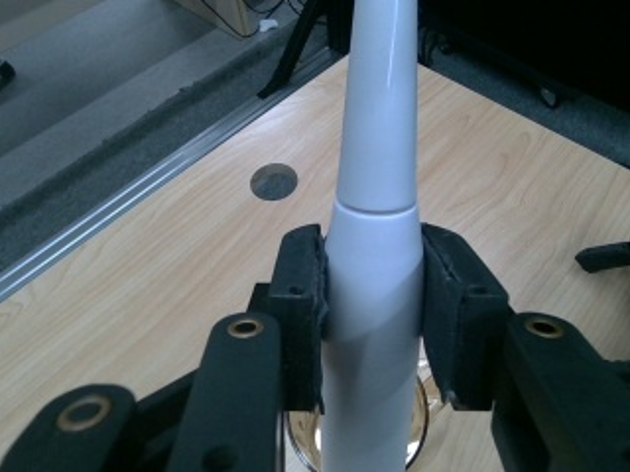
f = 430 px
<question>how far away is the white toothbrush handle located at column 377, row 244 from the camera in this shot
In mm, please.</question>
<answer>88 millimetres.</answer>
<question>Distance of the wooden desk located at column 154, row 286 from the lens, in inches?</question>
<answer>15.4 inches.</answer>
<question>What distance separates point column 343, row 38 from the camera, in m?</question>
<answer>1.460 metres.</answer>
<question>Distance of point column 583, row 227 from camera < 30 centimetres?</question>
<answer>No.</answer>
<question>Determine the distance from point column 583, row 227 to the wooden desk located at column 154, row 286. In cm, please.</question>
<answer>39.9 centimetres.</answer>
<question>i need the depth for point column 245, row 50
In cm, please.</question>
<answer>153.2 centimetres.</answer>
